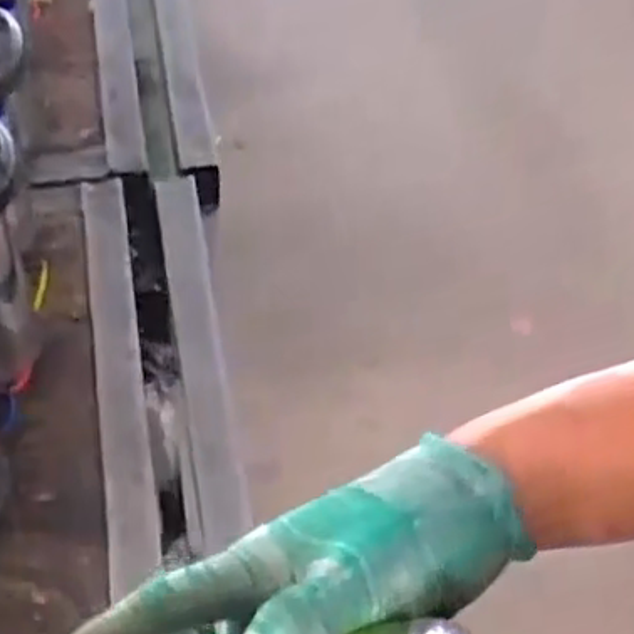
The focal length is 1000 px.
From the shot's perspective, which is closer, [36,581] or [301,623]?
[301,623]

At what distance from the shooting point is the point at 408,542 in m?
0.345

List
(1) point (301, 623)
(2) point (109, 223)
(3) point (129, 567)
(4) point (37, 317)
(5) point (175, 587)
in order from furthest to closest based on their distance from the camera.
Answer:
(2) point (109, 223), (4) point (37, 317), (3) point (129, 567), (5) point (175, 587), (1) point (301, 623)

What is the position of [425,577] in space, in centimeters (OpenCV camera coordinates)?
(3.8, 9.2, 34.5)

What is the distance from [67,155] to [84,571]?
1.374ft

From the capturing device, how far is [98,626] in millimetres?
373

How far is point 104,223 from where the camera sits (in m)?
0.872

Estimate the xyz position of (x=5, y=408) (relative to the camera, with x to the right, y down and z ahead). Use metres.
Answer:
(-0.231, 0.068, 0.731)

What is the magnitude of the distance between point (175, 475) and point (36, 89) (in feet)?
1.796

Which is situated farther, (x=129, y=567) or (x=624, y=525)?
(x=129, y=567)

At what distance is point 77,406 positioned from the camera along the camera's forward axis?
2.489ft

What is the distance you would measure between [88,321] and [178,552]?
0.562 meters

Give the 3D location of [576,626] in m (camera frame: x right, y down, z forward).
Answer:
(0.201, 0.240, 0.763)

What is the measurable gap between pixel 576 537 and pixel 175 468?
905mm

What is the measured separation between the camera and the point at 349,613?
1.084 feet

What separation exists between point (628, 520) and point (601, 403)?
5.2 centimetres

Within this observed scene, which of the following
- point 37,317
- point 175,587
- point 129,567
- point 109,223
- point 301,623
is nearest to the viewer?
point 301,623

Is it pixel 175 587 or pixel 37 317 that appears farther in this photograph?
pixel 37 317

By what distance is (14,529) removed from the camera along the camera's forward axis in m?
0.677

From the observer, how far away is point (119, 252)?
0.816 meters

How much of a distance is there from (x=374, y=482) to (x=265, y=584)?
57 mm

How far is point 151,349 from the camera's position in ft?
3.241

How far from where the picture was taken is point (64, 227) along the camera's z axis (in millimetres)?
856
